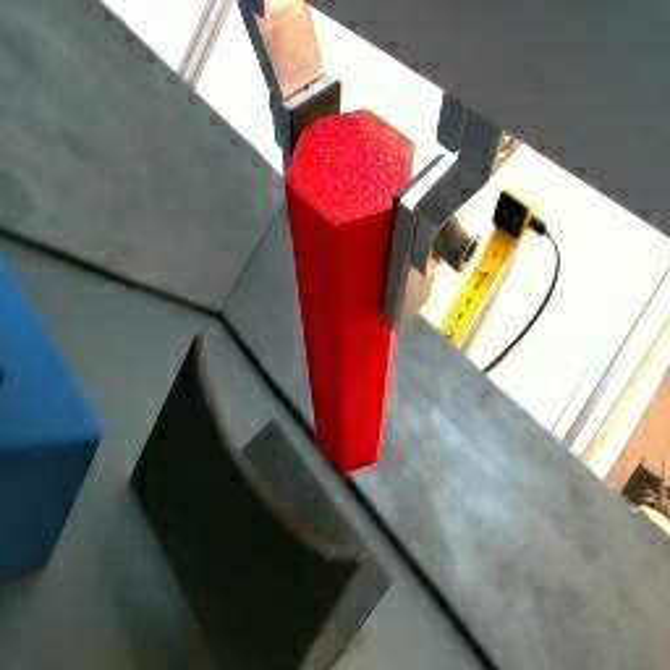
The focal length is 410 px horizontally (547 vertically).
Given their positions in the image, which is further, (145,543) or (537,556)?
(537,556)

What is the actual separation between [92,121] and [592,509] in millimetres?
560

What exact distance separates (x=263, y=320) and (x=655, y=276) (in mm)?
475

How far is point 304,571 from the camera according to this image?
0.548 feet

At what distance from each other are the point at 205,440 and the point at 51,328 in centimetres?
15.5

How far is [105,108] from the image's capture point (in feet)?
1.303

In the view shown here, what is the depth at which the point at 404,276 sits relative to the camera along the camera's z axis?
0.396ft

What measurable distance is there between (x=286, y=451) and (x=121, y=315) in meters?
0.181

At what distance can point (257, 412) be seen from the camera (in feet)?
1.307

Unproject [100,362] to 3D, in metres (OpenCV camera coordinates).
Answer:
(-0.159, 0.013, 0.287)

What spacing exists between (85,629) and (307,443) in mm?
279

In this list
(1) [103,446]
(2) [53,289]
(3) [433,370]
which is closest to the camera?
(1) [103,446]

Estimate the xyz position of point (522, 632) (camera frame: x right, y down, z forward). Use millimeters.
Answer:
(162, 184, 338)

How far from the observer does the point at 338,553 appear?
0.534ft

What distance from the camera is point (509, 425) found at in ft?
1.467

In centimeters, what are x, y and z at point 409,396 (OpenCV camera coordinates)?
(9.2, 4.9, 45.9)

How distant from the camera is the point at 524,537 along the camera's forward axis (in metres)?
0.381

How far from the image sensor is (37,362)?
0.521 ft

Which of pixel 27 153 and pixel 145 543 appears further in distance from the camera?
pixel 27 153

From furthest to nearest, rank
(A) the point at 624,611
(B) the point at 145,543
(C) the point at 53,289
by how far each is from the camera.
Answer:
(A) the point at 624,611, (C) the point at 53,289, (B) the point at 145,543

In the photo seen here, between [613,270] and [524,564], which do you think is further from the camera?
[613,270]

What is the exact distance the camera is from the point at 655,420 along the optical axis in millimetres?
3897

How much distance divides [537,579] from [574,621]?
0.034 meters
